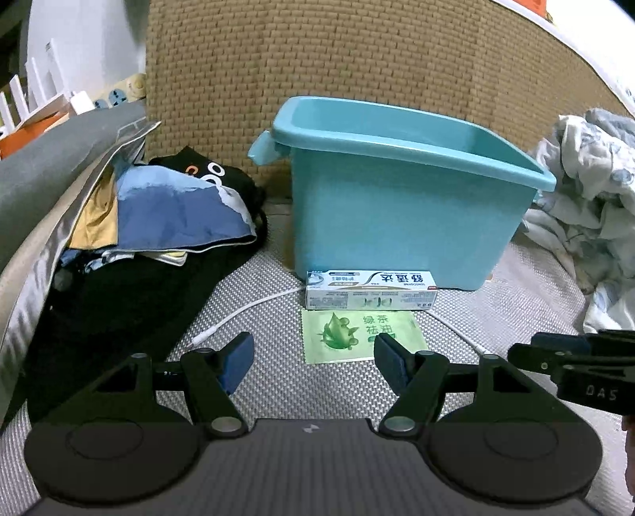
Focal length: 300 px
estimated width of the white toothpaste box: 0.04 m
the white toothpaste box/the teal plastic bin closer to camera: the teal plastic bin
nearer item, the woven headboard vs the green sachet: the green sachet
